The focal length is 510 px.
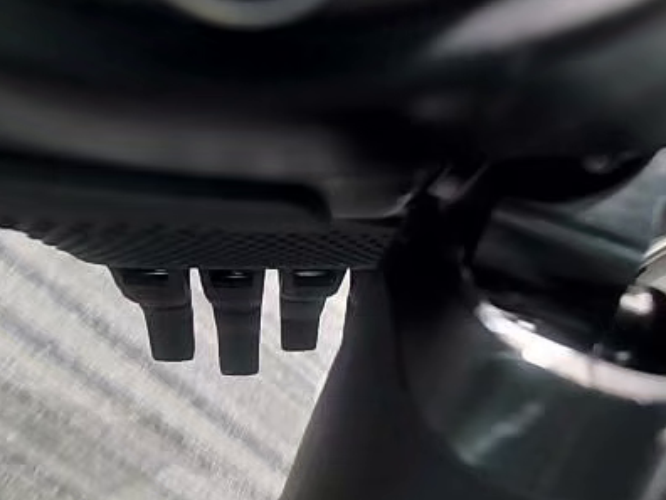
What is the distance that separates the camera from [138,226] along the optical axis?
69 millimetres

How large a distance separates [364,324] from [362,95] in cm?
2.6

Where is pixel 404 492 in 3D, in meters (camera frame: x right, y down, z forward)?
(0.008, 0.026, 0.052)

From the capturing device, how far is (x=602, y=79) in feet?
0.18

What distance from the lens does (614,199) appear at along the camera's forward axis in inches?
2.45

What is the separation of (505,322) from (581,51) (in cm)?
2.6

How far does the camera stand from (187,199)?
0.06 m

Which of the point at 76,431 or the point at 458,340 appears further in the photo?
the point at 76,431

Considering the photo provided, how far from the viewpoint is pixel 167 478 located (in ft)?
0.79

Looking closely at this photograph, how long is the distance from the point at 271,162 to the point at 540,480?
0.04 metres

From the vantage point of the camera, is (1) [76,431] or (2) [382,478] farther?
(1) [76,431]

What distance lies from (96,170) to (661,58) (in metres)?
0.06

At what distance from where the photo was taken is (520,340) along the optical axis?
51 millimetres

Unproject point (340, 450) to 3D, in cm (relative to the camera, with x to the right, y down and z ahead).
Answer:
(0.1, 2.4, 5.9)

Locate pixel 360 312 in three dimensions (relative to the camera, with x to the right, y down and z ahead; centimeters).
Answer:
(0.3, 0.8, 6.4)

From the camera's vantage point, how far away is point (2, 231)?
0.26 meters

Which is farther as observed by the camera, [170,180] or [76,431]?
[76,431]

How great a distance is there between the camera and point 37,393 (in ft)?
0.73

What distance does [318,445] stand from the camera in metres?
0.06
